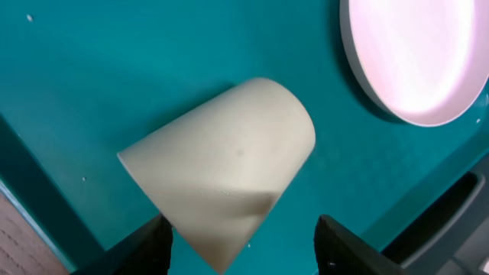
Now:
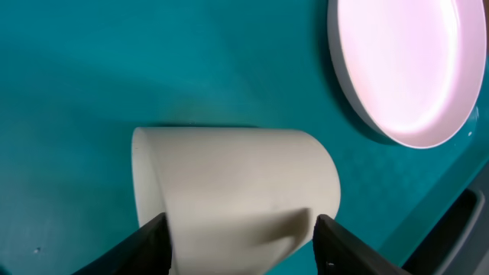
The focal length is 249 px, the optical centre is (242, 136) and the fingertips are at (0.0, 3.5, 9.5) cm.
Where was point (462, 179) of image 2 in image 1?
[465, 162]
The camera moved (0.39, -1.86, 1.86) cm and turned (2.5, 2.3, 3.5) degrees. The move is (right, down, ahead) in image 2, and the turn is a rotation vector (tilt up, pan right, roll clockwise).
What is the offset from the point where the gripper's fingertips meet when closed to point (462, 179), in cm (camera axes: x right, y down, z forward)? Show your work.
In image 1: (465, 162)
Lens distortion: small
Corrected for the turn = (465, 162) rotated by (-2.5, -2.3, -3.5) degrees = (450, 159)
Parallax in y = 159 - 179 = -20 px
Pixels from centre = 159 - 136 = 23 px
Depth = (focal length · move down - pixels from centre · move ahead) / parallax = (249 · (-1.86) - 23 · 1.86) / (-20) = (-463.14 - 42.78) / (-20) = -505.92 / (-20) = 25.3 cm
Right of the camera ≈ 22.7 cm
Down from the camera ≈ 4.5 cm
Offset = (right, down, depth) - fingertips = (22.7, 4.5, 25.3) - (0.0, 3.5, 9.5) = (22.7, 1.0, 15.8) cm
Between the fingers? no
